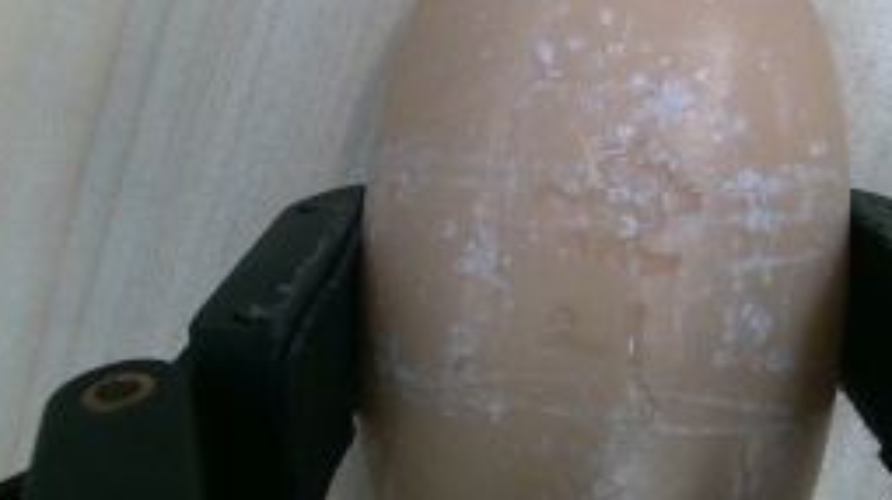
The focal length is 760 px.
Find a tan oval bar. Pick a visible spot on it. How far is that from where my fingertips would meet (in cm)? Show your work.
Where the fingertips would meet: at (593, 243), depth ~ 11.4 cm
Tan oval bar: at (610, 246), depth ~ 7.1 cm
Forward = object depth - fingertip depth = 7.1 - 11.4 = -4.3 cm
Right of the fingertips ~ -0.2 cm
Down from the fingertips ~ -0.2 cm
Distance = sqrt(forward**2 + right**2 + down**2) = sqrt((-4.3)**2 + (-0.2)**2 + (-0.2)**2) = 4.3 cm
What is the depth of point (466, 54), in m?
0.076
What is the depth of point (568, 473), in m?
0.071
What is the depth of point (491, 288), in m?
0.072
